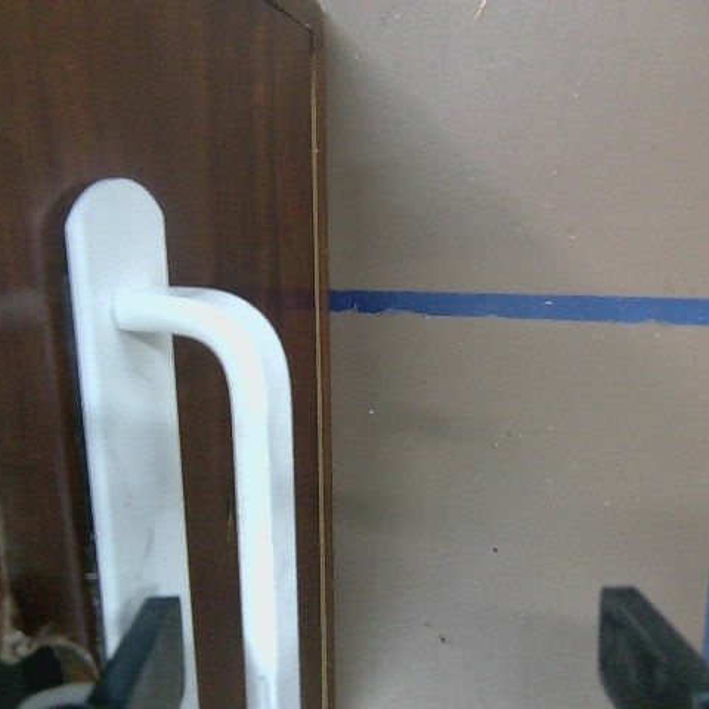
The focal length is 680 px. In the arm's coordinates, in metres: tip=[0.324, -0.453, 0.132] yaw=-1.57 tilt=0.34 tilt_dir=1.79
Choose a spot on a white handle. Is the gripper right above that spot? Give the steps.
White handle: at (127, 313)
Where the gripper would land: (470, 443)
Offset right in the picture ≈ -0.041 m
Offset up in the picture ≈ 0.071 m
Picture right, in the arm's axes = (cos(yaw), sin(yaw)) = (cos(-1.57), sin(-1.57)) = (0.001, -1.000)
Picture up, in the arm's axes = (-sin(yaw), cos(yaw)) = (1.000, 0.001)
Move = offset right * picture right + offset up * picture up = -0.041 * (0.001, -1.000) + 0.071 * (1.000, 0.001) = (0.071, 0.041) m
Goal = tip + move = (0.324, -0.453) + (0.071, 0.041) = (0.395, -0.412) m
Length of the move = sqrt(0.071^2 + 0.041^2) = 0.082 m
Lined up (within 0.02 m)? 0.082 >= 0.02, so no
